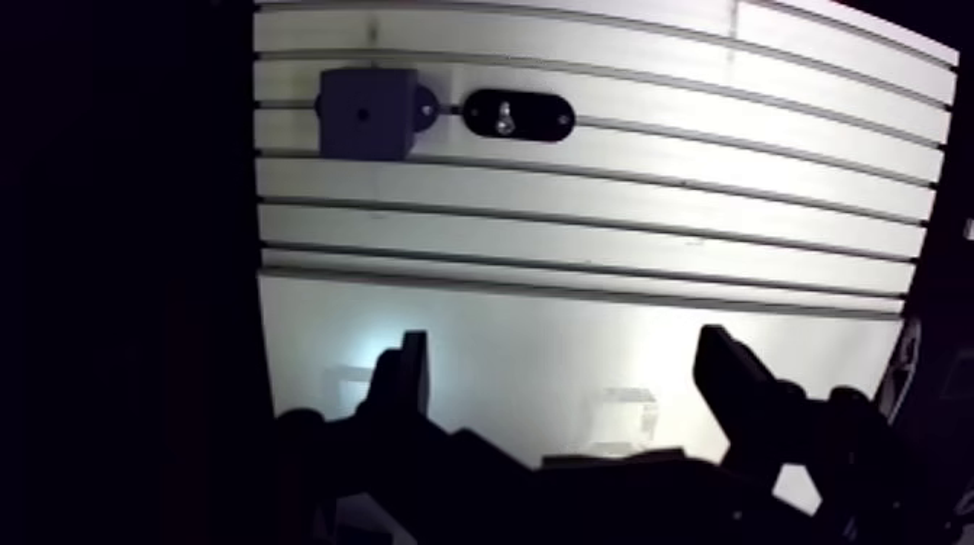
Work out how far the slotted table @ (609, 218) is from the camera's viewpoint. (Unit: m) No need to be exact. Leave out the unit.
0.54

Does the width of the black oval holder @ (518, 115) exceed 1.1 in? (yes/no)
yes

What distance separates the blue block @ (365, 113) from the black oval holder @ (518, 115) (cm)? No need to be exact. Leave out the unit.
14

